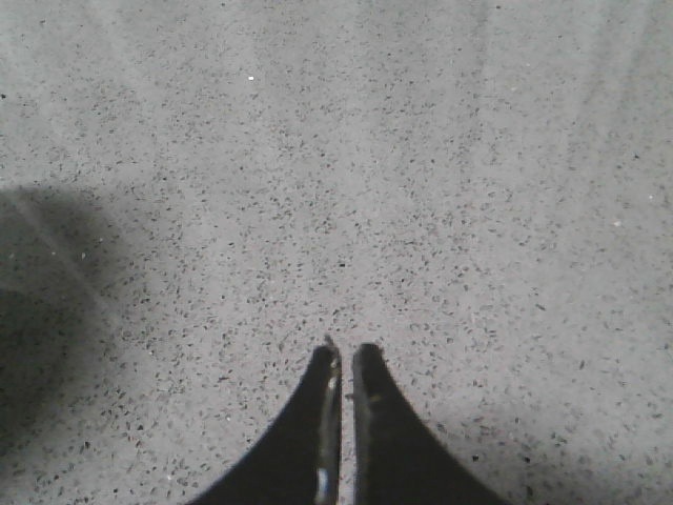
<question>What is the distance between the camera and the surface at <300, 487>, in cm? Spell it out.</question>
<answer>six centimetres</answer>
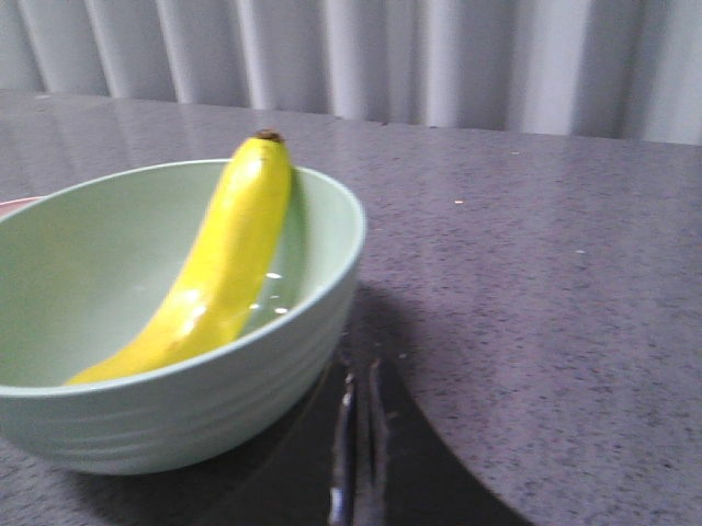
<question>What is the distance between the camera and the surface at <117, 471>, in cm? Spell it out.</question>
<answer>twenty centimetres</answer>
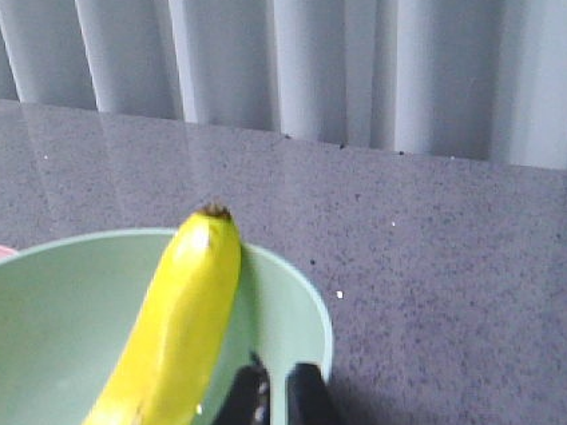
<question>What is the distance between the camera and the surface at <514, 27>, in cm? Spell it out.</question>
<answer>fifty-eight centimetres</answer>
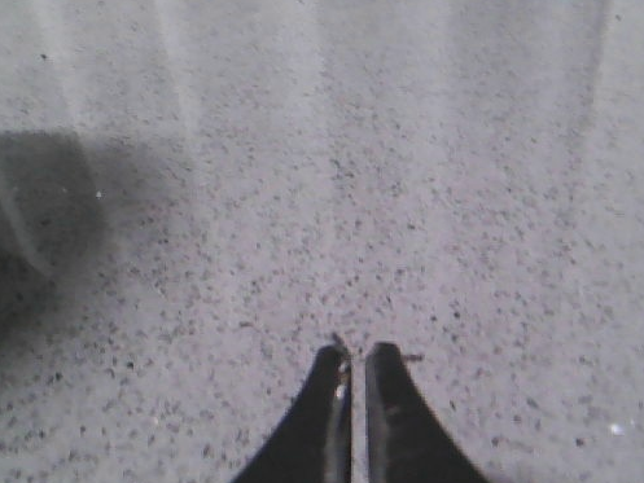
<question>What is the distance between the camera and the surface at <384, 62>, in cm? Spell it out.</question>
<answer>thirty-seven centimetres</answer>
